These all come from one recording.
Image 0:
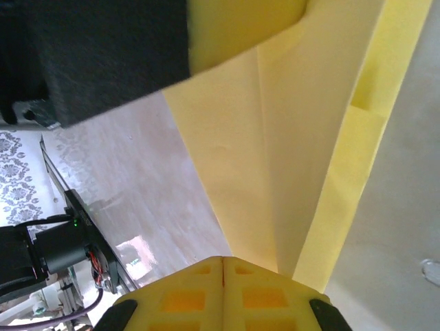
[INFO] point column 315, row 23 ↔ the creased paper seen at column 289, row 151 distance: 1.4 inches
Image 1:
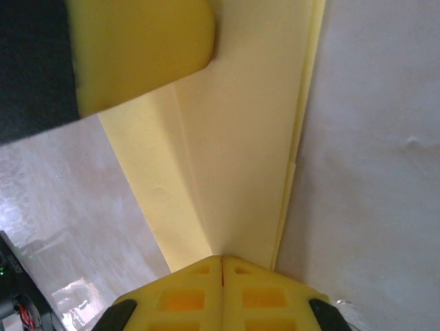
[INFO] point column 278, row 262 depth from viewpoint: 3.1 inches
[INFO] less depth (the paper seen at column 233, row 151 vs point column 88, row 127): the paper seen at column 233, row 151
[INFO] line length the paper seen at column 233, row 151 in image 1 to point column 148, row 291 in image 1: 1.7 inches
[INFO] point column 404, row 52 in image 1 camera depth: 1.9 inches
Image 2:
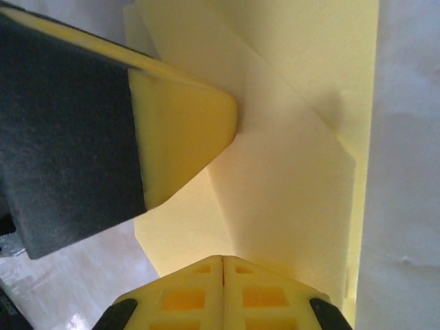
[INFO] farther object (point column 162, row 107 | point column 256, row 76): point column 256, row 76
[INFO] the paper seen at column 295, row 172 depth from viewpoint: 3.3 inches
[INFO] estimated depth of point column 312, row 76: 3.0 inches
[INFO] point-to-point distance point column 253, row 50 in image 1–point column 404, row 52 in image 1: 1.3 inches
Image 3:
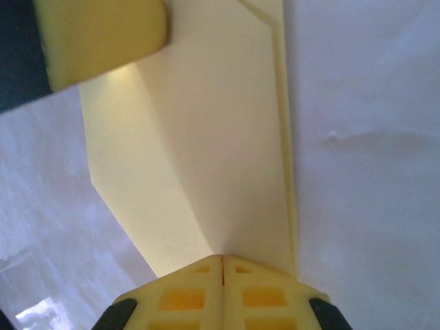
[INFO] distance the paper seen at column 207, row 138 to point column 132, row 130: 1.5 inches
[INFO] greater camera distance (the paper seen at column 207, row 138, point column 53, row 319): point column 53, row 319
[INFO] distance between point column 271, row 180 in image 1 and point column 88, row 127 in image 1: 4.1 inches
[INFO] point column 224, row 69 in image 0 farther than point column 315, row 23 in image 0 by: 1.0 inches
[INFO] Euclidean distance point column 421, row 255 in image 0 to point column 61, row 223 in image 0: 17.2 inches
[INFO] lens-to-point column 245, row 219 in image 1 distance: 3.2 inches
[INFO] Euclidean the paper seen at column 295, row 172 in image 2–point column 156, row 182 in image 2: 1.7 inches
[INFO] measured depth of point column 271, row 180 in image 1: 2.8 inches
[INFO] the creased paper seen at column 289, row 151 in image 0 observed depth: 3.4 inches
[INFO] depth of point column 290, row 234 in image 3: 3.1 inches
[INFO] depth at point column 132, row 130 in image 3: 4.3 inches
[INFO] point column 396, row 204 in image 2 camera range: 2.7 inches
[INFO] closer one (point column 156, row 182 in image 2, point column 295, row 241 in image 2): point column 156, row 182 in image 2
